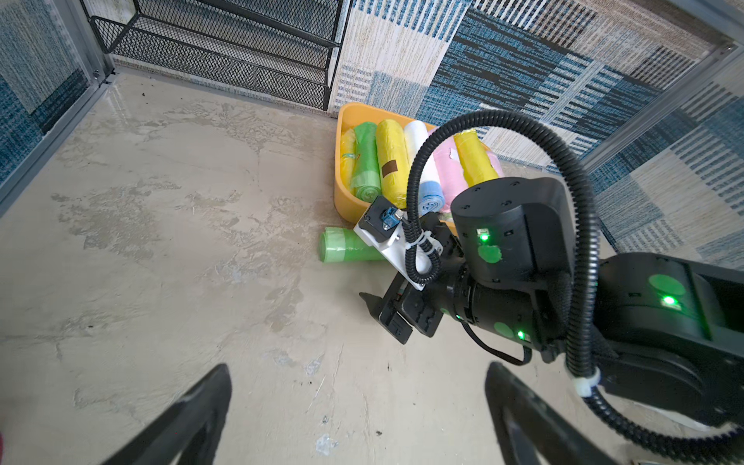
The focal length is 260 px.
Moving straight along its axis, the tool tip reaches the level of the box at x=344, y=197 after 0.296 m.
The sideways correction needed to align the end effector with the box is 0.022 m to the left.
Horizontally, the roll is offset from the gripper to the left.
The remaining forward travel before the fingers are even with the roll is 0.252 m.
